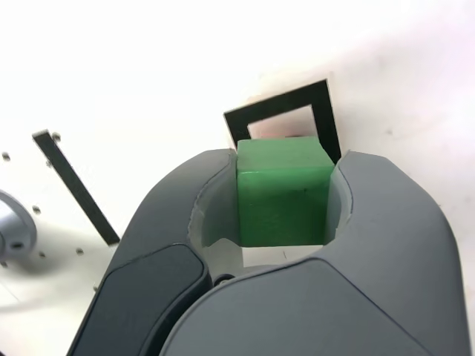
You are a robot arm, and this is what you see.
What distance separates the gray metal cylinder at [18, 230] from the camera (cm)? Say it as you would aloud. thirty-three centimetres
